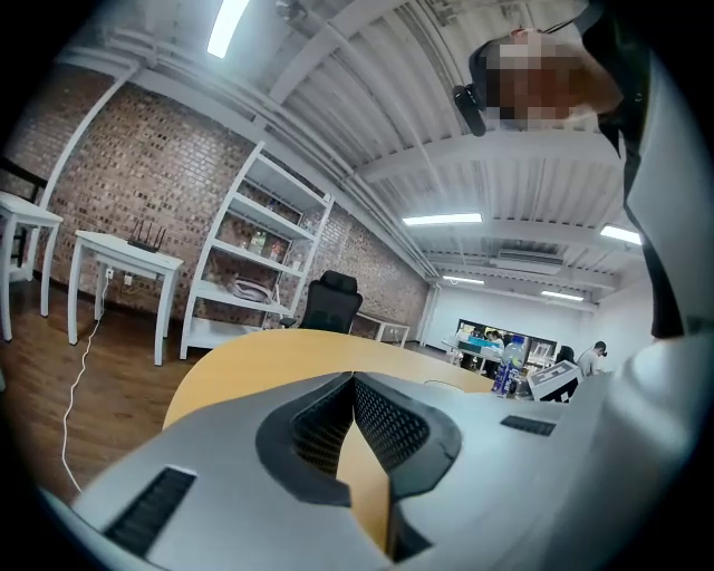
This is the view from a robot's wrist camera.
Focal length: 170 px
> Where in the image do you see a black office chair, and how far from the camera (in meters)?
(334,301), 1.46 meters
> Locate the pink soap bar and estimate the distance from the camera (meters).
This image doesn't seem to have a pink soap bar in it.
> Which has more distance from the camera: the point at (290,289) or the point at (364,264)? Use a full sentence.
Of the pair the point at (364,264) and the point at (290,289), the one farther out is the point at (364,264).
